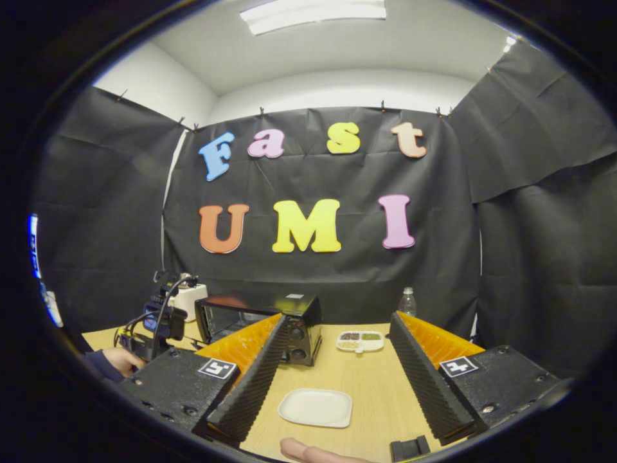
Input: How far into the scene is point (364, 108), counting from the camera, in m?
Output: Roughly 1.134 m
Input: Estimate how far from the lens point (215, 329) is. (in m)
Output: Roughly 0.536 m
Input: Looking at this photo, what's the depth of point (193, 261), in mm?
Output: Roughly 1045 mm
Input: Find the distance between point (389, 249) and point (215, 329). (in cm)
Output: Roughly 83.9 cm
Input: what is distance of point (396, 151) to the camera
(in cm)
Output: Roughly 103.2 cm
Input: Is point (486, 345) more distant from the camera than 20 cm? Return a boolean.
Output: True
